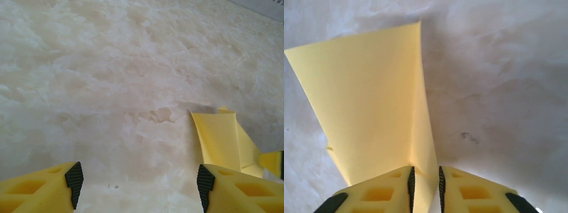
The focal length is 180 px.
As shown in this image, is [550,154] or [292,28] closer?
[550,154]

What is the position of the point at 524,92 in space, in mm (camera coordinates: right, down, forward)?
(62, -9, 108)

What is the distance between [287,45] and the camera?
0.22 m

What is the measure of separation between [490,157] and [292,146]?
0.24 meters

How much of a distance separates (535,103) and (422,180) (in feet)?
0.31

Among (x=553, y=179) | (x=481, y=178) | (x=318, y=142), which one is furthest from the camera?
(x=318, y=142)

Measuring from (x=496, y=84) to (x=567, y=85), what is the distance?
0.04m

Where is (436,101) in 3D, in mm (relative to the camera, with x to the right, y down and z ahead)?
(8, -4, 134)

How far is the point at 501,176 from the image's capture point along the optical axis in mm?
115

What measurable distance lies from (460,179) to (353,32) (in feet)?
0.54

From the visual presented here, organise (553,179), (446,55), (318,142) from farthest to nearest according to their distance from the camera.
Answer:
(318,142) > (446,55) > (553,179)

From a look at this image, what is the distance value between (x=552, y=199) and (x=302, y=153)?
0.25 m

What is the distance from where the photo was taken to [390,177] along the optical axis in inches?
3.00

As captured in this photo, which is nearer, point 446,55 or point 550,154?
point 550,154

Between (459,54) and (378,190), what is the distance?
0.10m

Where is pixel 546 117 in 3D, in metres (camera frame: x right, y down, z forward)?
(0.072, 0.006, 0.103)

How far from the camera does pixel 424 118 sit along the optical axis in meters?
0.14

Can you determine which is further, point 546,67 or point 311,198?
point 311,198

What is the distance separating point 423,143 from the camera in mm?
136

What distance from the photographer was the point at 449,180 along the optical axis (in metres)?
0.07

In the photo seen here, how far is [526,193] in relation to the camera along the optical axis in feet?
0.36

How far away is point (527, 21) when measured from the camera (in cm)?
10.7

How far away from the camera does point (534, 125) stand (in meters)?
0.11
